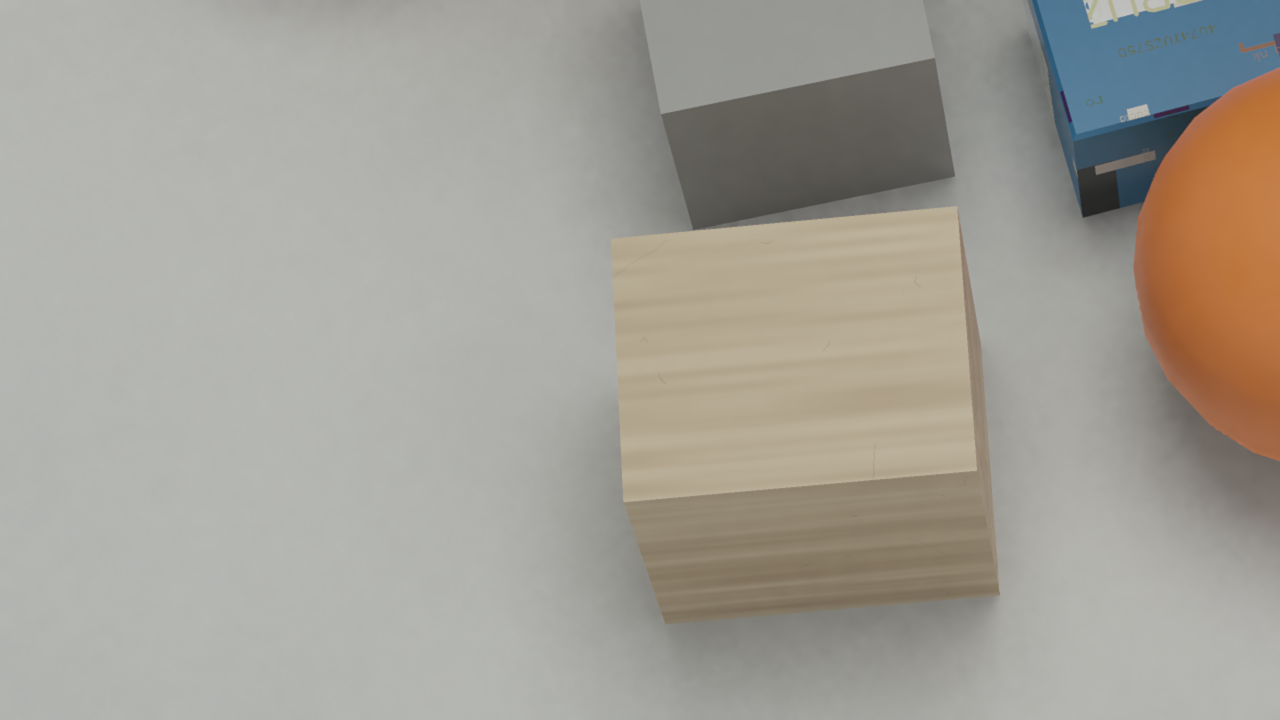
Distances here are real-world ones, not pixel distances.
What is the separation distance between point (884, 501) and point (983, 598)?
4.9cm

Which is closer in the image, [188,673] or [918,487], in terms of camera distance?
[918,487]

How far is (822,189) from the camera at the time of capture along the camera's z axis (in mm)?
987

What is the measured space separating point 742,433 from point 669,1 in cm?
8.7

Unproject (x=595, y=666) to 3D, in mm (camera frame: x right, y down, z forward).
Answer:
(-8, 53, 963)

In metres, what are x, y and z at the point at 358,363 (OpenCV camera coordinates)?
(-0.050, 0.001, 0.991)

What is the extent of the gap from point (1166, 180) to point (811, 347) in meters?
0.07

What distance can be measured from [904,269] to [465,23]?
12.9 cm

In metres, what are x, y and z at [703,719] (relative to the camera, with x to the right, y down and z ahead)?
(0.011, 0.062, 0.956)

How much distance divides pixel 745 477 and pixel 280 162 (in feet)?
0.46

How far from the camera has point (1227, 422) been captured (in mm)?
931

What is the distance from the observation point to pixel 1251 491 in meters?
0.96

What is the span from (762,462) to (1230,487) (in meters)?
0.10

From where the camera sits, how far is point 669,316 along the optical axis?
924 mm

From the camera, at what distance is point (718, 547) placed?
0.93 meters

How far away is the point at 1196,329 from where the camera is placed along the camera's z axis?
92.1 centimetres

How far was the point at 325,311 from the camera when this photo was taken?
1.00 m

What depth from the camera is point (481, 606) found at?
0.97m

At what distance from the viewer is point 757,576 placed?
94.5cm
